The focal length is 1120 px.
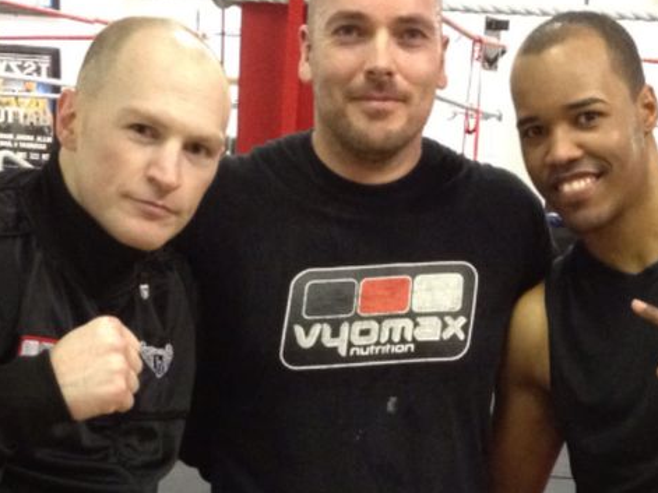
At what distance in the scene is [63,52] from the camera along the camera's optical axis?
6.80 m

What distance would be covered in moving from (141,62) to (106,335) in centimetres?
30

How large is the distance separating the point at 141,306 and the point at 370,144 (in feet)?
1.04

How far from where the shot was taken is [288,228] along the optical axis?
131 cm

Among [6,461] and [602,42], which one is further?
[602,42]

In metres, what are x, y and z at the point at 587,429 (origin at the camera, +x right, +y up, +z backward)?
(0.30, -0.22, -1.31)

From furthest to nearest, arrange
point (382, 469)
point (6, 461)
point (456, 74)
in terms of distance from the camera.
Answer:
point (456, 74) → point (382, 469) → point (6, 461)

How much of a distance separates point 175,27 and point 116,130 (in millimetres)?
127

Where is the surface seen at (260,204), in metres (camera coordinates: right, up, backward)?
(-0.08, 0.05, -1.32)

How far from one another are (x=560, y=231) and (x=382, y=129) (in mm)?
1954

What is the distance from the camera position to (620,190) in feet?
4.32

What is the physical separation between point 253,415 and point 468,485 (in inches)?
10.4

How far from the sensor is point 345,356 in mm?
1278

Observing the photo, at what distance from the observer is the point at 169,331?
119cm

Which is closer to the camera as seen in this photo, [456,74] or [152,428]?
[152,428]

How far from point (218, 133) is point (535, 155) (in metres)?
0.43

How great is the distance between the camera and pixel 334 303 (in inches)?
50.5

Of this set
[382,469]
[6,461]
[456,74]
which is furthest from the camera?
[456,74]

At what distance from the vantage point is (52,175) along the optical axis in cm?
112

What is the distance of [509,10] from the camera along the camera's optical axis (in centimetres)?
185

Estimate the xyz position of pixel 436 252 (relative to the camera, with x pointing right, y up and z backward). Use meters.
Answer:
(0.13, -0.01, -1.32)

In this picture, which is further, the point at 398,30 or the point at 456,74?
the point at 456,74

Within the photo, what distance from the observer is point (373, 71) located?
126 centimetres
